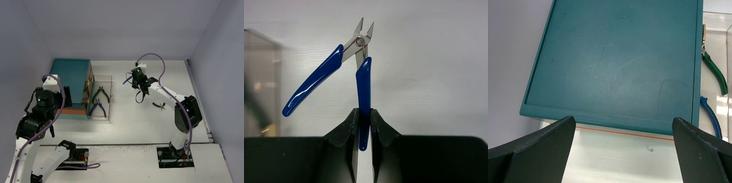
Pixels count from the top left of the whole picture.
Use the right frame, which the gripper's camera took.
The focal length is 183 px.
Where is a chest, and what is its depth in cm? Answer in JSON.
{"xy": [617, 55], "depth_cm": 24.4}
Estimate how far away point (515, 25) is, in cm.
40.6
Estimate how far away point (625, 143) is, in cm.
44.0
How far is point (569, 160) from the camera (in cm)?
44.0
